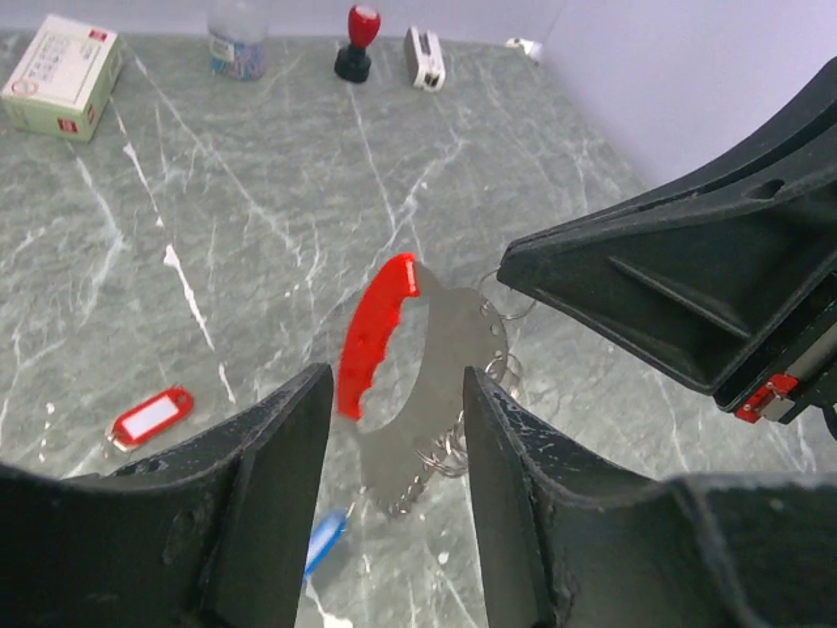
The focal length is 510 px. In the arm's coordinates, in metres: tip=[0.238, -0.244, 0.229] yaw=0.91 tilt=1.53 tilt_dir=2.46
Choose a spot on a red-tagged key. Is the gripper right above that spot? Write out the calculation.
Red-tagged key: pixel (154, 415)
Where the gripper would land: (301, 550)
Gap right in the picture ≈ -0.105 m
Gap up in the picture ≈ 0.069 m
Picture right, in the arm's axes = (cos(yaw), sin(yaw)) = (cos(0.91), sin(0.91)) = (0.614, 0.790)
Picture up, in the arm's axes = (-sin(yaw), cos(yaw)) = (-0.790, 0.614)
Move = gap right × picture right + gap up × picture up = -0.105 × (0.614, 0.790) + 0.069 × (-0.790, 0.614) = (-0.119, -0.041) m
Target = tip + move = (0.238, -0.244) + (-0.119, -0.041) = (0.119, -0.285) m
Length of the move = √((-0.119)² + (-0.041)²) = 0.126 m
Lined up (within 0.02 m)? 0.126 ≥ 0.02, so no
